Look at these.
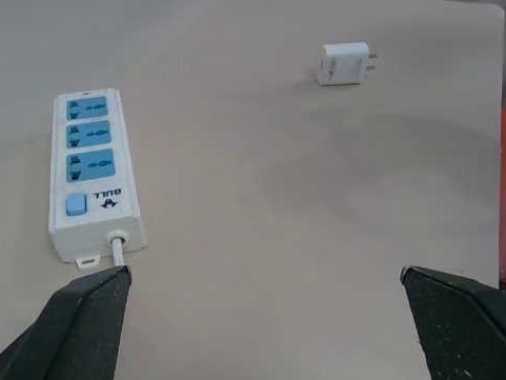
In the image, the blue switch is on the left.
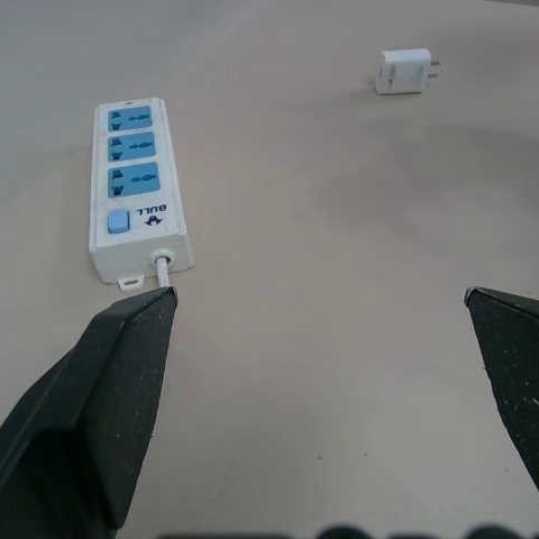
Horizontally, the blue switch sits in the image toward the left.
